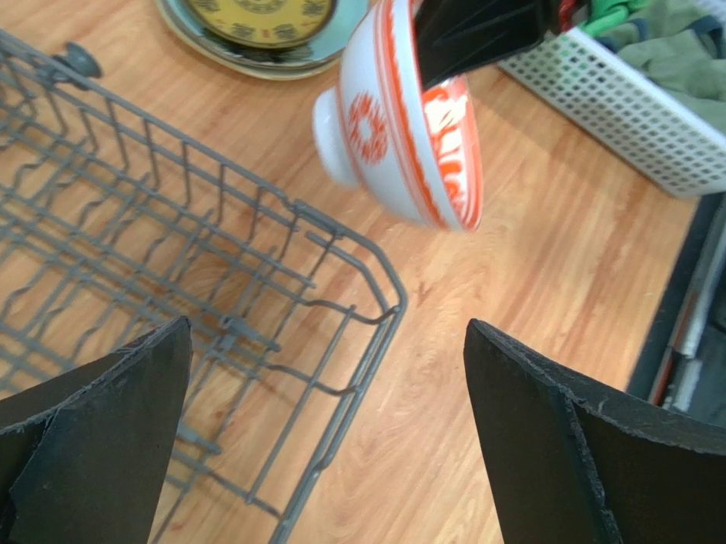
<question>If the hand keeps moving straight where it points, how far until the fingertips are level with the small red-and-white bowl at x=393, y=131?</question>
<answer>Approximately 0.079 metres.</answer>
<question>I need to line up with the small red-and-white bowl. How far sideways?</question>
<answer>Right by 0.024 metres.</answer>
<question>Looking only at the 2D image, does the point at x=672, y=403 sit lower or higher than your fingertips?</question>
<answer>Lower.</answer>
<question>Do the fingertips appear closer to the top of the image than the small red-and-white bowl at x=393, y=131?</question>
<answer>No.</answer>
